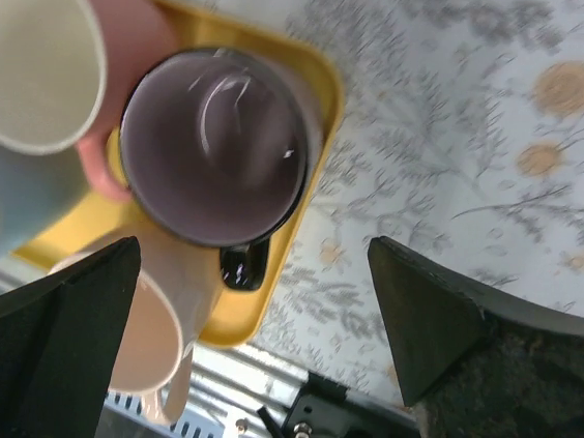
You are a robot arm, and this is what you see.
Give the depth of the pink cup located at (49, 44) relative to the camera.
8.4 in.
How far left or right of the fingertips is the pink cup located at (49, 44)?
Left by 4.3 in.
